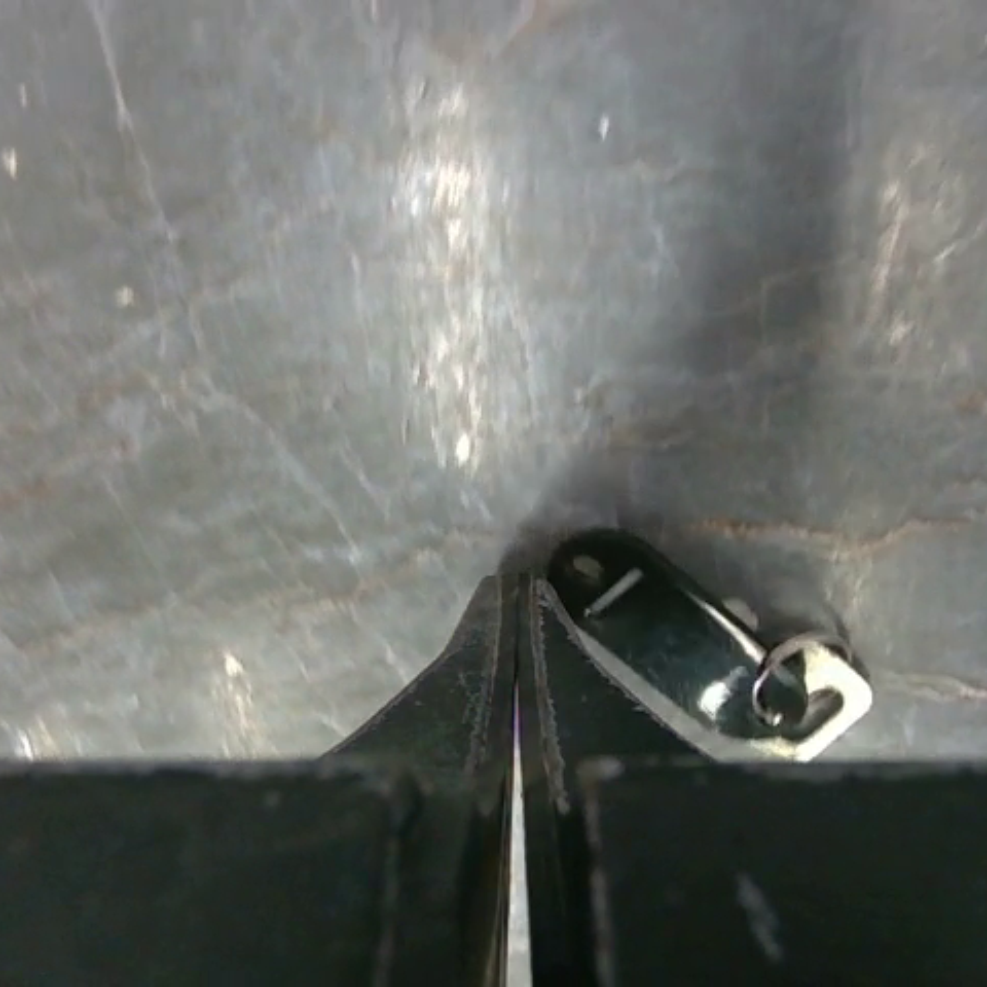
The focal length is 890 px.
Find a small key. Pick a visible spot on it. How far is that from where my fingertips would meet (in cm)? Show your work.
Where the fingertips would meet: at (516, 600), depth ≈ 14.9 cm
Small key: at (753, 700), depth ≈ 14.5 cm
Ahead = object depth − fingertip depth = 14.5 − 14.9 = -0.4 cm
Right of the fingertips ≈ 3.9 cm
Down from the fingertips ≈ 1.6 cm
Total distance = √(ahead² + right² + down²) = √((-0.4)² + 3.9² + 1.6²) = 4.2 cm
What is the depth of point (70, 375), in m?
0.15
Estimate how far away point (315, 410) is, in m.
0.15
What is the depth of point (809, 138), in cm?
11.3
